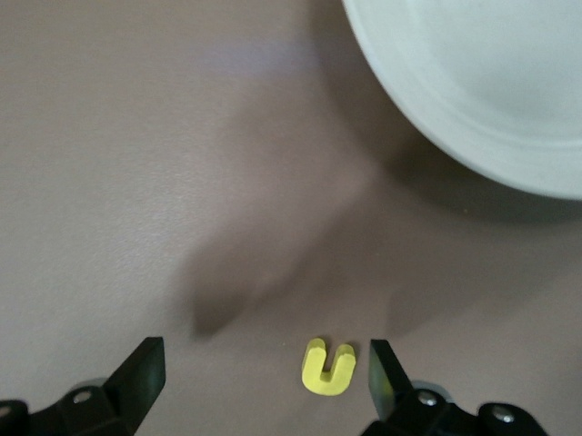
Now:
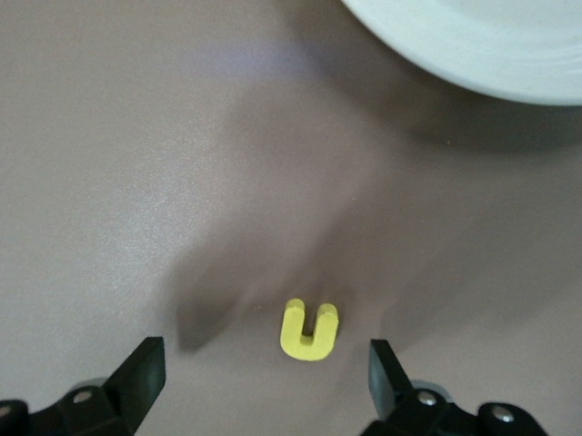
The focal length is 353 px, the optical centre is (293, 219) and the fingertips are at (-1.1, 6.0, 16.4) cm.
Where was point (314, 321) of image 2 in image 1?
[332, 359]
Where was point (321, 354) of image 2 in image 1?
[338, 390]
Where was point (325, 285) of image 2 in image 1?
[344, 327]
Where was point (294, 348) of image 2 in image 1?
[313, 383]
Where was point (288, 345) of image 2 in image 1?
[309, 381]
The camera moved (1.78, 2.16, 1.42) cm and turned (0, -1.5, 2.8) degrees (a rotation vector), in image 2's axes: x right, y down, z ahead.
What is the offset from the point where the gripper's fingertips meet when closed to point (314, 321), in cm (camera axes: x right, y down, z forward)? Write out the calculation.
Same point in image 1: (332, 359)
Lens distortion: small
Corrected for the turn = (332, 359) rotated by (0, 1.5, -2.8) degrees = (348, 357)
Shift in y = 357 - 321 = 36 px
Pixels from centre = 357 - 219 = 138 px
Depth = (focal length × move down - pixels from centre × move ahead) / shift = (353 × 2.16 - 138 × 1.42) / 36 = (762.48 - 195.96) / 36 = 566.52 / 36 = 15.7 cm
Right of the camera = (x - centre x) × depth / focal length = (314 - 293) × 15.7 / 353 = 0.9 cm
Down from the camera = (y - centre y) × depth / focal length = (321 - 219) × 15.7 / 353 = 4.5 cm
From the fingertips = (right, down, depth) - fingertips = (0.9, 4.5, 15.7) - (-1.1, 6.0, 16.4) = (2.0, -1.5, -0.7) cm
If I closed now, would that point be between the fingertips? maybe
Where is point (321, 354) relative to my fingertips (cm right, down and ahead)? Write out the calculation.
Same point in image 1: (338, 390)
Lens distortion: small
Corrected for the turn = (338, 390) rotated by (0, 1.5, -2.8) degrees = (356, 388)
Shift in x = 356 - 321 = 35 px
Pixels from centre = 356 - 293 = 63 px
Depth = (focal length × move right - pixels from centre × move ahead) / shift = (353 × 1.78 - 63 × 1.42) / 35 = (628.34 - 89.46) / 35 = 538.88 / 35 = 15.4 cm
Right of the camera = (x - centre x) × depth / focal length = (321 - 293) × 15.4 / 353 = 1.2 cm
Down from the camera = (y - centre y) × depth / focal length = (354 - 219) × 15.4 / 353 = 5.9 cm
From the fingertips = (right, down, depth) - fingertips = (1.2, 5.9, 15.4) - (-1.1, 6.0, 16.4) = (2.3, -0.1, -1.0) cm
If I closed now, would that point be between the fingertips? maybe
